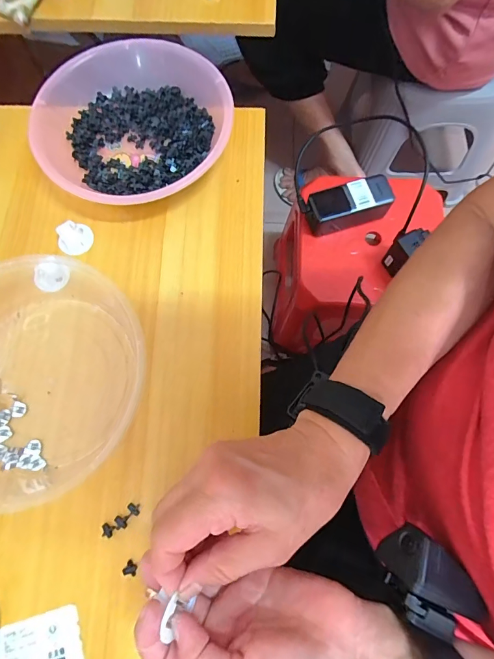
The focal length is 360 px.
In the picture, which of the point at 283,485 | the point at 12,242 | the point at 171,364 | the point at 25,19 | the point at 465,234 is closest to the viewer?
the point at 283,485

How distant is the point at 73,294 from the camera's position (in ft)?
1.11

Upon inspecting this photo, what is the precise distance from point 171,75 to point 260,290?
0.25 m

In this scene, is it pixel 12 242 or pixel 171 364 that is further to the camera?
pixel 12 242

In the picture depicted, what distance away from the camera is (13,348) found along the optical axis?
32.4 centimetres

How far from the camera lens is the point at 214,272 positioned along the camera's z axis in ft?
1.13

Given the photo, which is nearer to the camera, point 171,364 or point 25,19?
point 171,364

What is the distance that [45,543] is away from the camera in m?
0.28

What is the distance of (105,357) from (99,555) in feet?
0.51

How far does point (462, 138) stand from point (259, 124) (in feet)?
2.24

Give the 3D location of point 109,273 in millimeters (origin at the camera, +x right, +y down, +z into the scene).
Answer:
(-131, -54, 348)

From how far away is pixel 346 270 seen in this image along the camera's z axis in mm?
595

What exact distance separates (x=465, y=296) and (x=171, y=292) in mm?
237

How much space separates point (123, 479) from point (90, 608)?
3.55 inches

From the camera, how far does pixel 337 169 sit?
2.661ft

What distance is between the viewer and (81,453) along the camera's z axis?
29.6cm

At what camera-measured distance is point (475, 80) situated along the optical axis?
24.79 inches

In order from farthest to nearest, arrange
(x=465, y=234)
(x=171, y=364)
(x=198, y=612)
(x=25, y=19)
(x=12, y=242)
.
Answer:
(x=25, y=19) > (x=12, y=242) > (x=171, y=364) > (x=465, y=234) > (x=198, y=612)

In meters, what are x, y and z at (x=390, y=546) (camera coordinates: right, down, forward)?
(0.088, 0.132, 0.221)

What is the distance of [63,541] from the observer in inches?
11.07

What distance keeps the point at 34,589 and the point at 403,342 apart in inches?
12.82

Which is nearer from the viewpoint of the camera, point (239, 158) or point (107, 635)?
point (107, 635)

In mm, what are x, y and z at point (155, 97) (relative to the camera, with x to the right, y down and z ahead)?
(-99, -252, 396)
